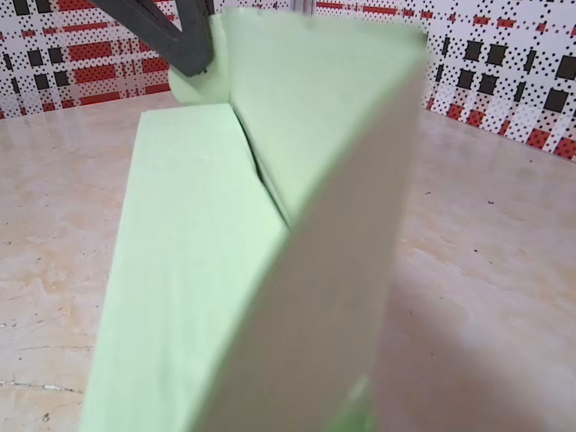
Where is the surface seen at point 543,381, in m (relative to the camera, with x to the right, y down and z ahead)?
(0.125, 0.079, 0.217)

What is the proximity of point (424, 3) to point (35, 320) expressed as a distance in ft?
1.998

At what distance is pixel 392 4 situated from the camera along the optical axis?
0.622 m

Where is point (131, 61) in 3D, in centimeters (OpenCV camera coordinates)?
(-27.2, -25.1, 61.9)

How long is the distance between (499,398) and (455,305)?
60 mm

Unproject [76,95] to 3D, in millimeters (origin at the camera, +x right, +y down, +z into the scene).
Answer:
(-360, -192, 591)

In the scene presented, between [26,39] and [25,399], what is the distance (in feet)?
1.820

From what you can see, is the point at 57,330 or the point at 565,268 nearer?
the point at 57,330

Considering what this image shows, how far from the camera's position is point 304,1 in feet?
2.415

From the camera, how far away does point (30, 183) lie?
35.0cm

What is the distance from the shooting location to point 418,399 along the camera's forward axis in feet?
0.659

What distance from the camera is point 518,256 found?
0.303m

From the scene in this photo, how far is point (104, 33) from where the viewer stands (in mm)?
579

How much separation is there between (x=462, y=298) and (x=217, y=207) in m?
0.218

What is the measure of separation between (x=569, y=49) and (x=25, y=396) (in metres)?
0.581

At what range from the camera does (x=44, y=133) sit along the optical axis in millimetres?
453

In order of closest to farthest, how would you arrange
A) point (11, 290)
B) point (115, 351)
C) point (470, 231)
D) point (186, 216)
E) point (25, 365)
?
point (115, 351) → point (186, 216) → point (25, 365) → point (11, 290) → point (470, 231)

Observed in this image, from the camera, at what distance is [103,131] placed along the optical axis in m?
0.464

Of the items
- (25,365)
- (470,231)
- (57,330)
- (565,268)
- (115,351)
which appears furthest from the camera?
(470,231)

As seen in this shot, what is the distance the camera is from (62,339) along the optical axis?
20.4cm

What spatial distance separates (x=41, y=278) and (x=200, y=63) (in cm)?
18.9

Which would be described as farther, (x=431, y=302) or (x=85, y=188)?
(x=85, y=188)
